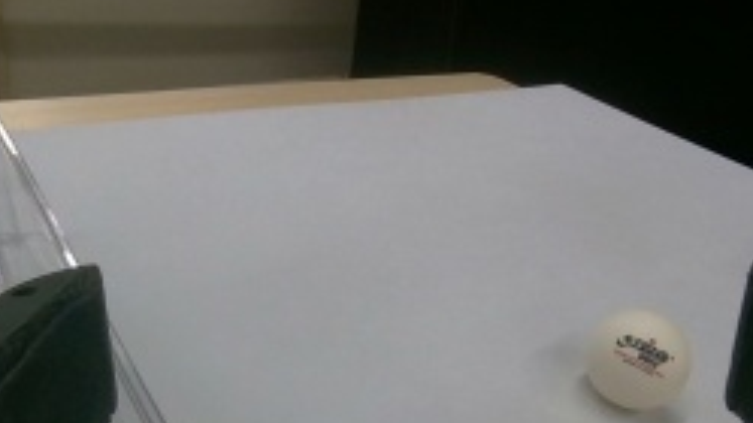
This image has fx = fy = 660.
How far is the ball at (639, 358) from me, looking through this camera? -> 244 millimeters.
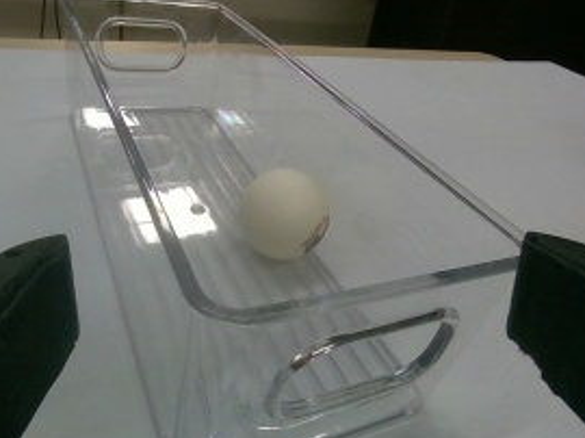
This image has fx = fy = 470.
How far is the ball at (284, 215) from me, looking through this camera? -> 196 millimeters.
